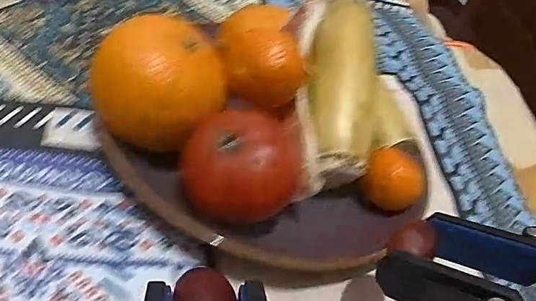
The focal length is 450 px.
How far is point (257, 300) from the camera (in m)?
0.110
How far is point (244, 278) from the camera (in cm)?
19.6
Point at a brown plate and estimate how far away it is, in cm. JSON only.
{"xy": [334, 229], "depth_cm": 21.3}
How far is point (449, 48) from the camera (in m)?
0.374
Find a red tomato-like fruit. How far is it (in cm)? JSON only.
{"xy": [241, 158], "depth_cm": 17.1}
